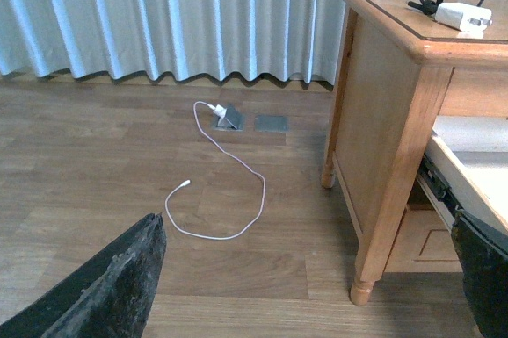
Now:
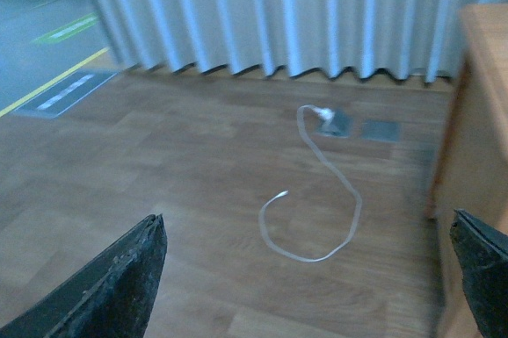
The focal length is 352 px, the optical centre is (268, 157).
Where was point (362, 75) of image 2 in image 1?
[248, 78]
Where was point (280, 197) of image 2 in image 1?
[184, 187]
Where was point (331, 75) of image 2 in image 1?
[219, 79]
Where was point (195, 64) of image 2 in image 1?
[67, 70]
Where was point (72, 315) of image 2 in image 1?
on the gripper
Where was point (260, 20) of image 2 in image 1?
[144, 21]
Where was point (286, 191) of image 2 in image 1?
[189, 181]
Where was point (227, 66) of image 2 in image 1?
[106, 72]
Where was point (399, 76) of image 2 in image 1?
[282, 78]
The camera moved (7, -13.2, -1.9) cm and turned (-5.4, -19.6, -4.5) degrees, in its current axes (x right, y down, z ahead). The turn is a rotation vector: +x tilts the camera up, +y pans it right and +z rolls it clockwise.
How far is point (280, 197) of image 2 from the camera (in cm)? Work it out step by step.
Match in image 1: (184, 187)
Lens distortion: small
Corrected for the turn = (184, 187) rotated by (5.4, 19.6, 4.5) degrees = (305, 151)
Disparity in y = 151 - 197 = -46 px
Pixels from centre = 151 - 157 = -6 px
Depth = (focal length × move down - pixels from centre × move ahead) / disparity = (352 × (-13.2) - (-6) × (-1.9)) / (-46) = (-4646.4 - 11.4) / (-46) = -4657.8 / (-46) = 101.3 cm
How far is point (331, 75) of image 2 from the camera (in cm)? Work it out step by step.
Match in image 1: (219, 79)
Lens distortion: small
Corrected for the turn = (219, 79) rotated by (5.4, 19.6, 4.5) degrees = (349, 43)
Disparity in y = 43 - 75 = -32 px
Pixels from centre = 43 - 157 = -114 px
Depth = (focal length × move down - pixels from centre × move ahead) / disparity = (352 × (-13.2) - (-114) × (-1.9)) / (-32) = (-4646.4 - 216.6) / (-32) = -4863 / (-32) = 152.0 cm
